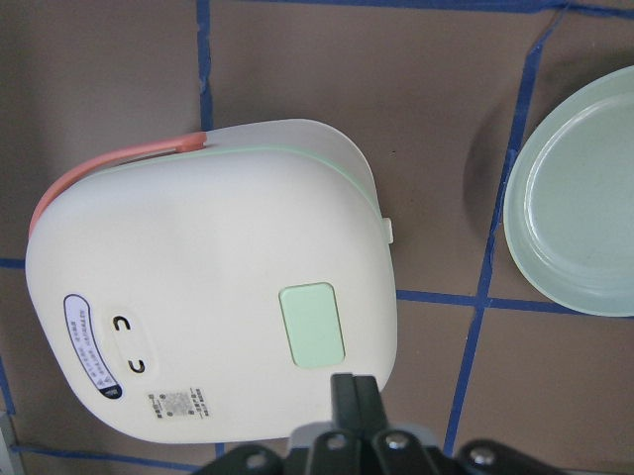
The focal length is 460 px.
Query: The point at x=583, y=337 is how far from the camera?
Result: 413 mm
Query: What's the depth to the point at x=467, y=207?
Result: 378 mm
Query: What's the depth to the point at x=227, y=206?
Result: 199 mm
